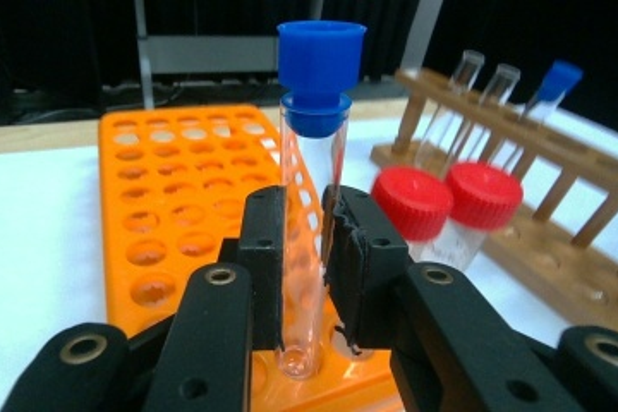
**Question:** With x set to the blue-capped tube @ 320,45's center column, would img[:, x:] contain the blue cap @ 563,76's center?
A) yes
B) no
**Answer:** A

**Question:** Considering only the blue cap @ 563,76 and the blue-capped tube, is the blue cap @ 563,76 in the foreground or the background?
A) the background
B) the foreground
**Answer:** A

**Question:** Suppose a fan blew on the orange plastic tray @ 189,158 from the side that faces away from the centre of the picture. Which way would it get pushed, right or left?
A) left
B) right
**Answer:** B

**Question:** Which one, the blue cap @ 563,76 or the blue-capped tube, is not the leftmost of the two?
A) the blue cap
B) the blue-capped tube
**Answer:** A

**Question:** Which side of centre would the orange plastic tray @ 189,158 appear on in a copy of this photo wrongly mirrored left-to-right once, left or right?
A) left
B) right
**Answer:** B

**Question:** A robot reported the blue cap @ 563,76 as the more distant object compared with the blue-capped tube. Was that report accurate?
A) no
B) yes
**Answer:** B

